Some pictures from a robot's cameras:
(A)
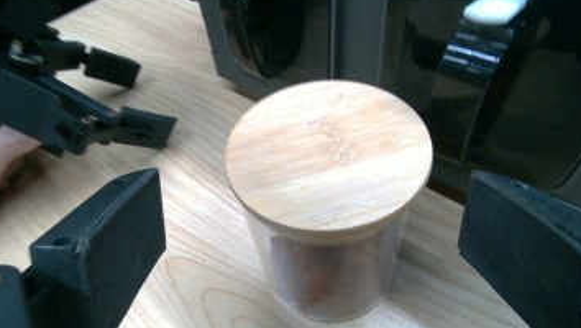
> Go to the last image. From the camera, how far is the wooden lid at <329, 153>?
That's 11.6 cm.
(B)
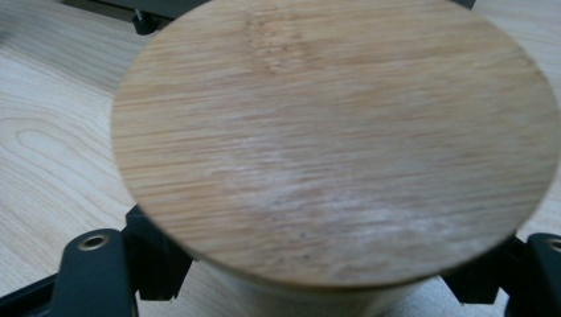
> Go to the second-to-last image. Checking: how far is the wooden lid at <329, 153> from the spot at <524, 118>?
That's roughly 7.4 cm.
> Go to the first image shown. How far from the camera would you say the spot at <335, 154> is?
Maybe 11.6 cm.
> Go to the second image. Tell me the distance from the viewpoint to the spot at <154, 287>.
Roughly 7.6 cm from the viewpoint.
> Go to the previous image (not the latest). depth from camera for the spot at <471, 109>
Approximately 11.3 cm.
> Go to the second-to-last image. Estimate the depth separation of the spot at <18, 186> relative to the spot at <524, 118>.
Around 10.9 cm deeper.
